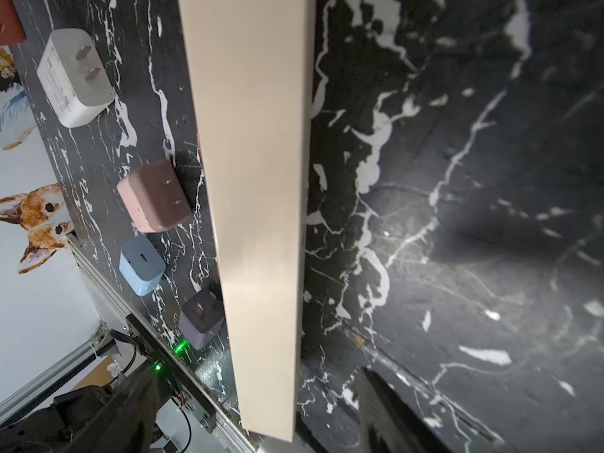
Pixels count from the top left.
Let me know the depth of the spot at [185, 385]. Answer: 371 mm.
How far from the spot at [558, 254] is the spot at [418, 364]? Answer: 73 mm.
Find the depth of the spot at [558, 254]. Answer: 97 mm.
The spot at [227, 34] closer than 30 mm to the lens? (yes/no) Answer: No.
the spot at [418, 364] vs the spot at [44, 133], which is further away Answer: The spot at [44, 133].
